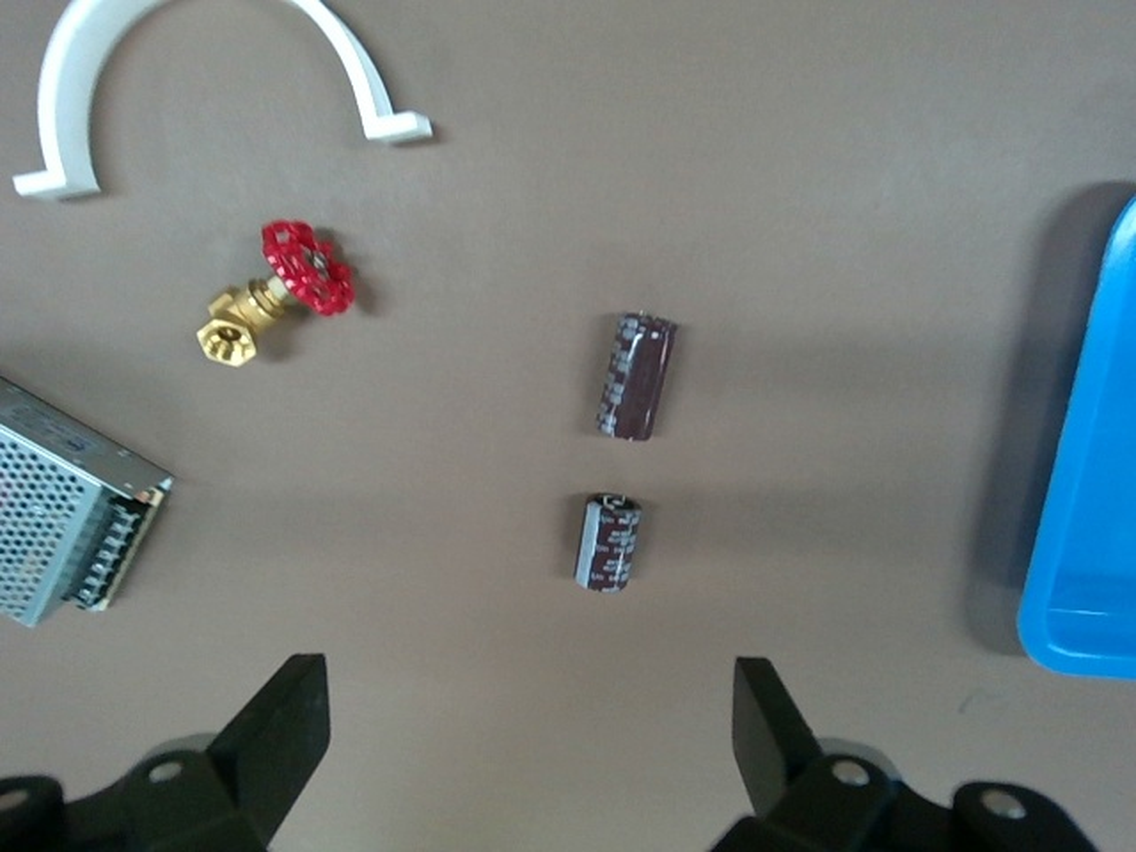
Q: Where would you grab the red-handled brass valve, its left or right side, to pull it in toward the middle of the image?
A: Right.
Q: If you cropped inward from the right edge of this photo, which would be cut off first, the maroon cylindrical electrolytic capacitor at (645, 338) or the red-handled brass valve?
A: The maroon cylindrical electrolytic capacitor.
